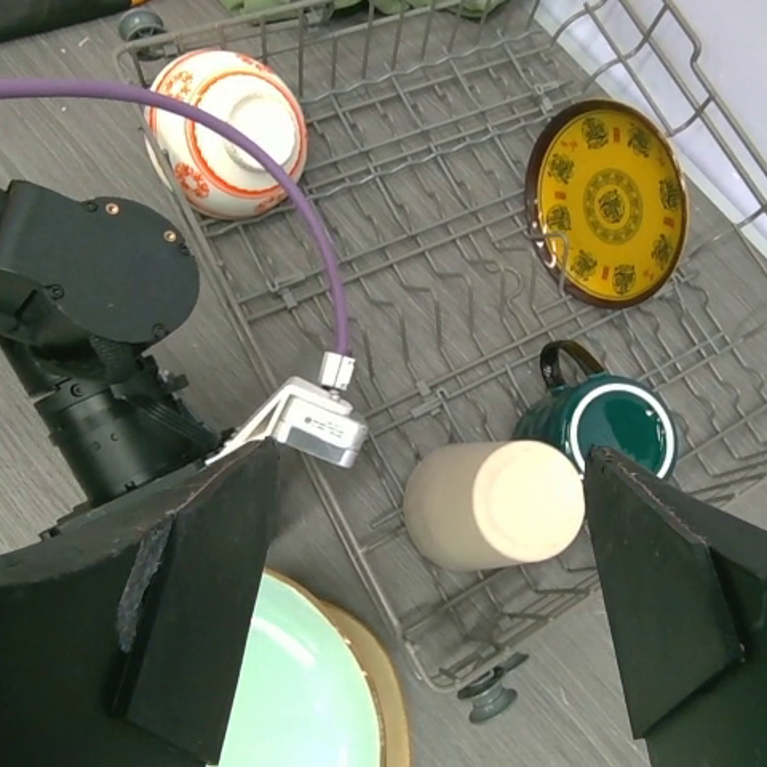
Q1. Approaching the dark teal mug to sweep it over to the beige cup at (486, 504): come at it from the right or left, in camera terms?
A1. Right

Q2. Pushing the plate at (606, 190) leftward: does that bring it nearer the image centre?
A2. Yes

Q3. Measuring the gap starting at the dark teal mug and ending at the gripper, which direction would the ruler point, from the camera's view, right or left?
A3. Left

